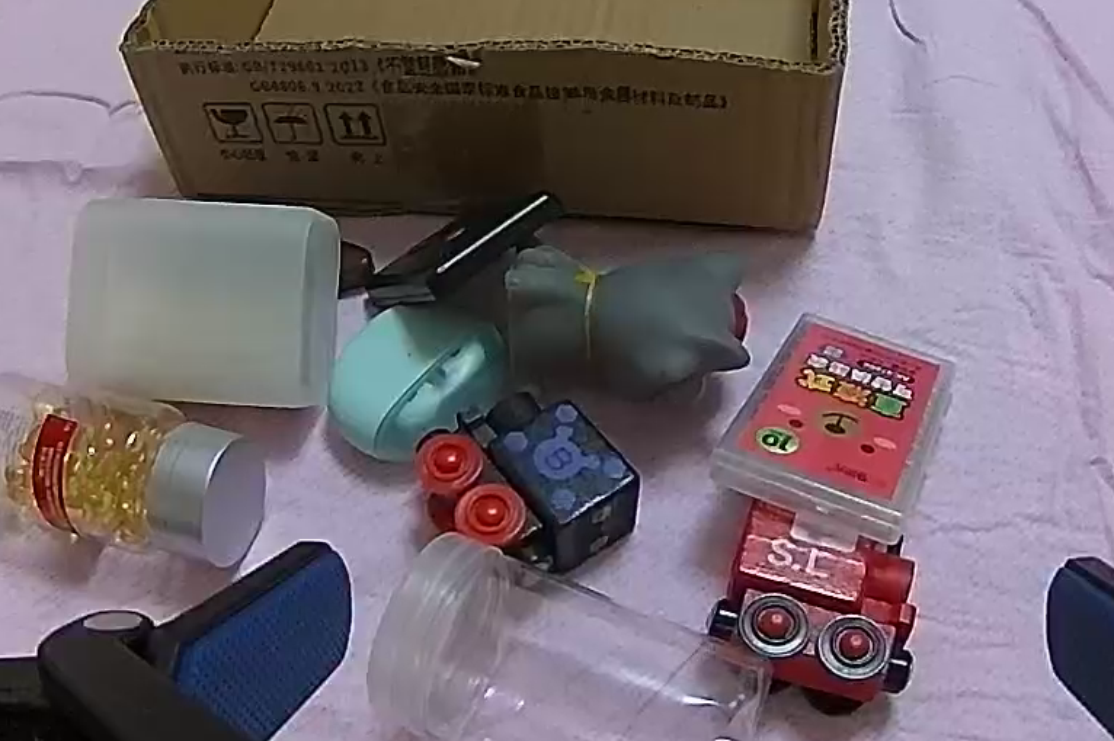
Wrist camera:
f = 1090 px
<question>Is the width of the grey figurine smaller than 2.1 cm? Write 1 for yes and 0 for no.</question>
<answer>0</answer>
<question>In relation to the pink cloth located at (1106, 188), is the grey figurine right or left in the image?</question>
<answer>left</answer>
<question>Assuming the pink cloth located at (1106, 188) stays put, should the grey figurine be carried down or up in the picture to reach it?</question>
<answer>up</answer>
